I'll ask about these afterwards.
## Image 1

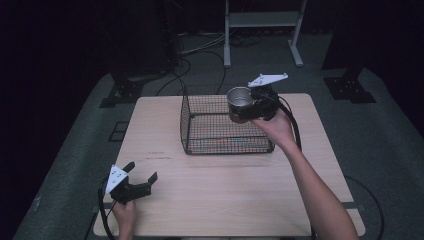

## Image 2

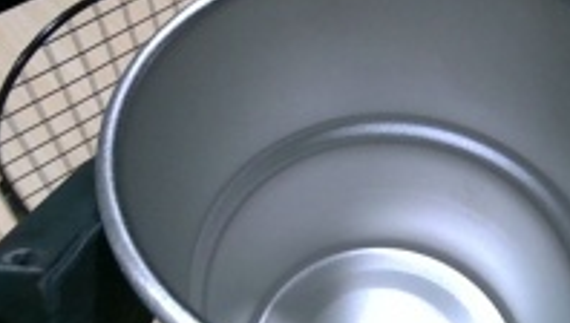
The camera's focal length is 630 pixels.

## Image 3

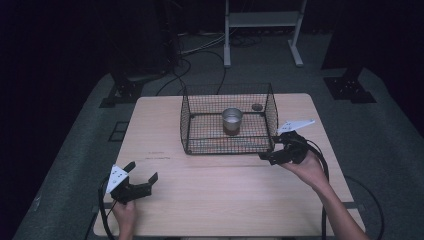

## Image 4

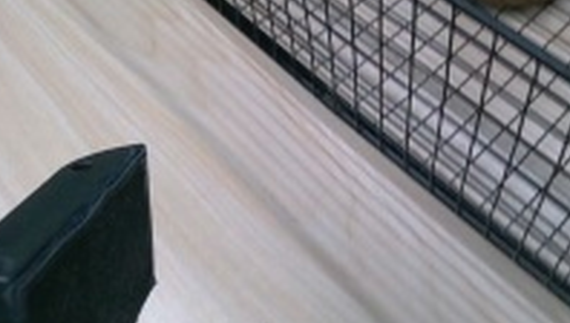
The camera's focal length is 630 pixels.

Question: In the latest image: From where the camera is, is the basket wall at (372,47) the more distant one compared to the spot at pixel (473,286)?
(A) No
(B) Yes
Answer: (B) Yes

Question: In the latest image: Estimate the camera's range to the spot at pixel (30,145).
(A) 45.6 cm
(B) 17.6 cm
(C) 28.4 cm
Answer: (C) 28.4 cm

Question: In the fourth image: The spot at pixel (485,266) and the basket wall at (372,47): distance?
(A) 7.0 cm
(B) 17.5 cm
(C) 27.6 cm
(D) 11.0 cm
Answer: (D) 11.0 cm

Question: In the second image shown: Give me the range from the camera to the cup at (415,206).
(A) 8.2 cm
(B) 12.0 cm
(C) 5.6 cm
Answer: (B) 12.0 cm

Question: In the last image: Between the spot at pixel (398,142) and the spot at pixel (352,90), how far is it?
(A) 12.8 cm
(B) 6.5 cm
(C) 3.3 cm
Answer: (C) 3.3 cm

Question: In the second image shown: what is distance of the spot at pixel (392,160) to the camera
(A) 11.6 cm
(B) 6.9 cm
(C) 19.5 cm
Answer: (A) 11.6 cm

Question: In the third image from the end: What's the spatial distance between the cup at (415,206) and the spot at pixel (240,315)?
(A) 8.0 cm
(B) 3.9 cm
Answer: (B) 3.9 cm

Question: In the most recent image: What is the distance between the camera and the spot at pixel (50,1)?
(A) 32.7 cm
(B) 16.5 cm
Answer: (A) 32.7 cm

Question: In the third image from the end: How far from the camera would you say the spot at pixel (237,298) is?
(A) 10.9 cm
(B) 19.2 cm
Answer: (A) 10.9 cm

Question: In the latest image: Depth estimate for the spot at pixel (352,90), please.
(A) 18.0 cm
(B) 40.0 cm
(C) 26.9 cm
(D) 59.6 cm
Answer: (C) 26.9 cm

